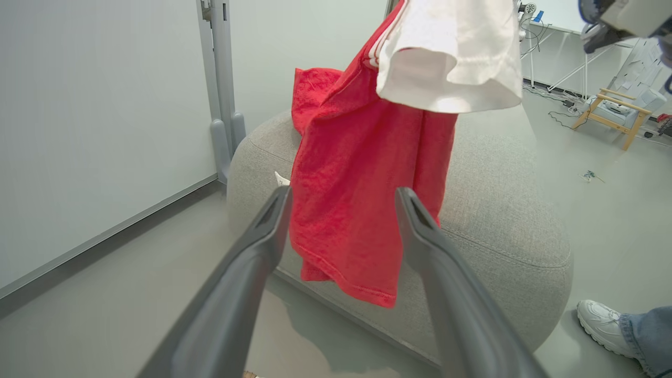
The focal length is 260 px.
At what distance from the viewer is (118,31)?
0.417 meters

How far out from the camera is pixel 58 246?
1.480 ft

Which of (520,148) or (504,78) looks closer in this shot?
(504,78)

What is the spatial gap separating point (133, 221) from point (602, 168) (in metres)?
2.420

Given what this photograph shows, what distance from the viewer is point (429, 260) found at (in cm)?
7.4

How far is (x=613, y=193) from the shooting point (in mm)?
1315

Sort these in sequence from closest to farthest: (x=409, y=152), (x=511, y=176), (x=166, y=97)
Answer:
(x=409, y=152)
(x=511, y=176)
(x=166, y=97)

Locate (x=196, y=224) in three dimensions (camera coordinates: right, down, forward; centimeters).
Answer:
(-37.5, 12.1, 67.1)

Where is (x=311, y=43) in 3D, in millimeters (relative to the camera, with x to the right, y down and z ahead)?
(-91, -485, 899)

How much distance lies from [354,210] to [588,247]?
119.7cm

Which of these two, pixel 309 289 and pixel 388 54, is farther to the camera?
pixel 309 289

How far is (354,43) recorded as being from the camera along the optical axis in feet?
3.812

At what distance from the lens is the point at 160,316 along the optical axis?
1.557 feet

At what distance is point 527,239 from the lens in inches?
12.21

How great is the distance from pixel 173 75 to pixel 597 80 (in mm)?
4265

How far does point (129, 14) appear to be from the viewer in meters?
0.422

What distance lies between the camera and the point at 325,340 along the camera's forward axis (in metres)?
0.492

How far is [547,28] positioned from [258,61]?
12.895 feet

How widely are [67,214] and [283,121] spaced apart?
1.458 feet

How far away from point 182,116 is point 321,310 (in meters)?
0.539

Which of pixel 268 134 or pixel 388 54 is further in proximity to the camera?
pixel 268 134

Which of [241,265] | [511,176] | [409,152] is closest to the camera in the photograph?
[241,265]

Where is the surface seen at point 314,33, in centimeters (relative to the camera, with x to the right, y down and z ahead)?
(-7.9, -51.7, 89.1)
